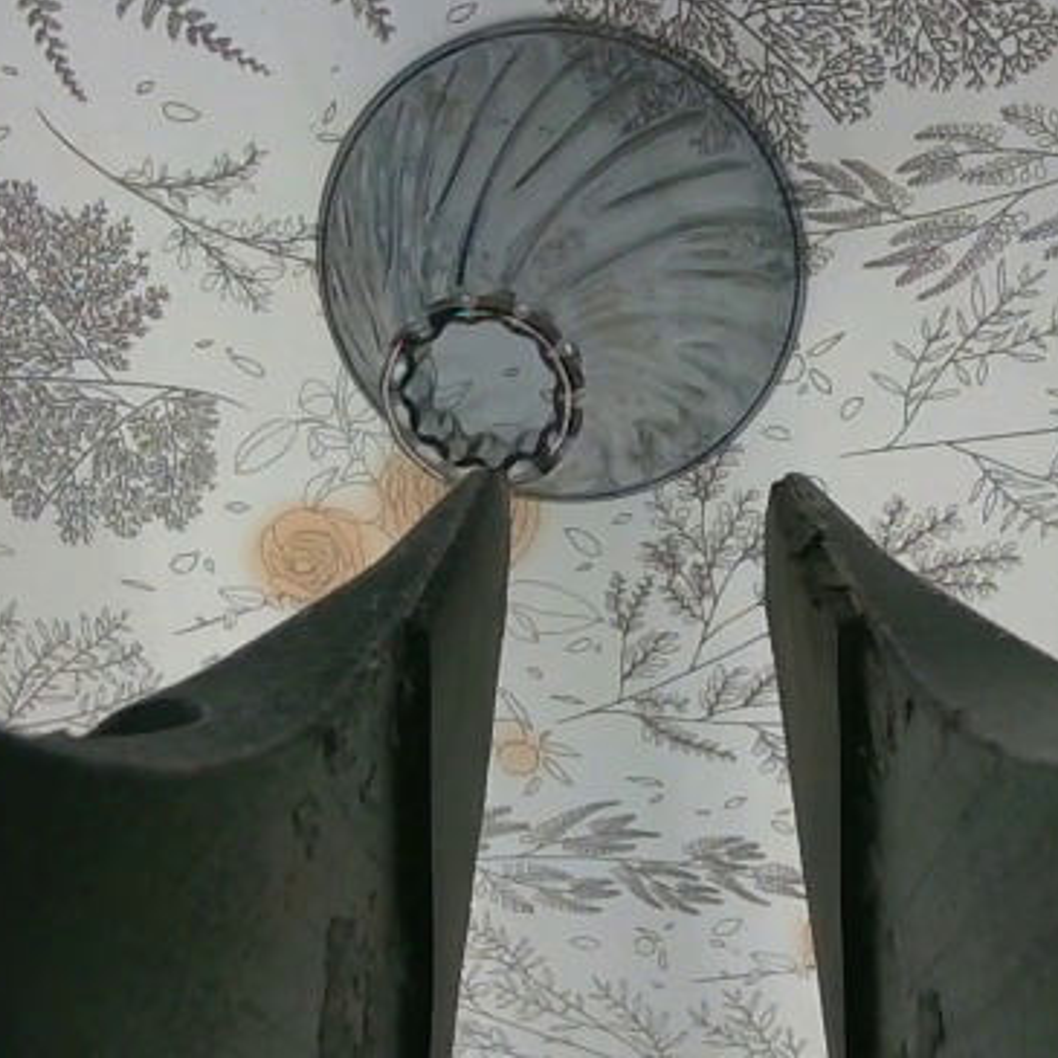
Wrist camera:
- Would a 20 cm slot accommodate the grey translucent ribbed cone widthwise?
- Yes.
